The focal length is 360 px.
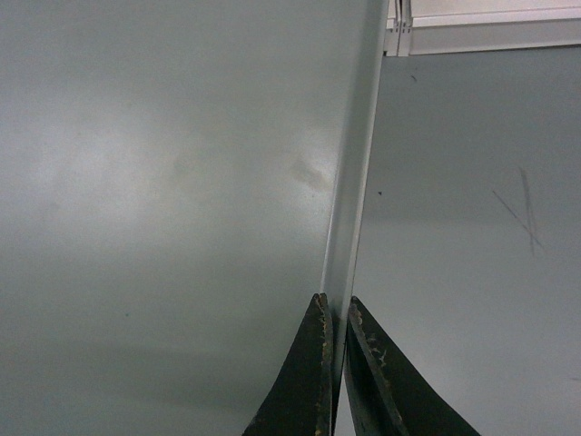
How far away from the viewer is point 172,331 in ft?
0.367

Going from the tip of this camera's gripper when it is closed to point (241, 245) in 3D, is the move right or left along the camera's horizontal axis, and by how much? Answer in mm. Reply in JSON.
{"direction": "left", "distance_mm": 27}

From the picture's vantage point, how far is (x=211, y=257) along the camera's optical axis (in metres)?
0.116

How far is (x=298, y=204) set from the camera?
116mm

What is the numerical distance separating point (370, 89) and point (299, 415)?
90 millimetres

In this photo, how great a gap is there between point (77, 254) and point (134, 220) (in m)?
0.023

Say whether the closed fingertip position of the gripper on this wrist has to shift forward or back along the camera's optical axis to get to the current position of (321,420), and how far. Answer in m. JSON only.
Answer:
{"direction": "back", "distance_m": 0.041}

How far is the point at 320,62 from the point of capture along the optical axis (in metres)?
0.126

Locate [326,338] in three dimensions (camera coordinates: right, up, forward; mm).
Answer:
(6, -25, 79)

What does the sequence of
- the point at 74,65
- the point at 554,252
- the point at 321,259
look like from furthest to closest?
1. the point at 554,252
2. the point at 74,65
3. the point at 321,259

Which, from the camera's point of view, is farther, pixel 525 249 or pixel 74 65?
pixel 525 249

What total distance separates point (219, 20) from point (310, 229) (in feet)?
0.286

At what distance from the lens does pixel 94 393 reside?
11.1 centimetres

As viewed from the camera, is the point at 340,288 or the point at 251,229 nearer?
the point at 340,288

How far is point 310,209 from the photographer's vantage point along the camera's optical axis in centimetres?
11.5

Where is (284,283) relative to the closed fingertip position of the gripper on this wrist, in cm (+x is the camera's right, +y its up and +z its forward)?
(-1.3, 0.5, 0.9)

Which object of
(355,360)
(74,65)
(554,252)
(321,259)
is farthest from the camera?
(554,252)

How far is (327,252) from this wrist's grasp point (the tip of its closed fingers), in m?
0.016

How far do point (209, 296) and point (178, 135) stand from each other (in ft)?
0.186

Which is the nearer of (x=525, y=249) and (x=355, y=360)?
(x=355, y=360)

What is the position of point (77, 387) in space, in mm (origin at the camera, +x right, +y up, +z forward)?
(-68, -50, 112)

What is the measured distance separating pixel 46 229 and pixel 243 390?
0.288 ft

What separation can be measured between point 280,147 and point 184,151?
1.30 inches

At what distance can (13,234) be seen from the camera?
128 mm

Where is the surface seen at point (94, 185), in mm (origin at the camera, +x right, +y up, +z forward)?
(-71, 14, 127)

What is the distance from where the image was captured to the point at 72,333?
11.7cm

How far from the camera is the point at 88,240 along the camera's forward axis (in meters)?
0.123
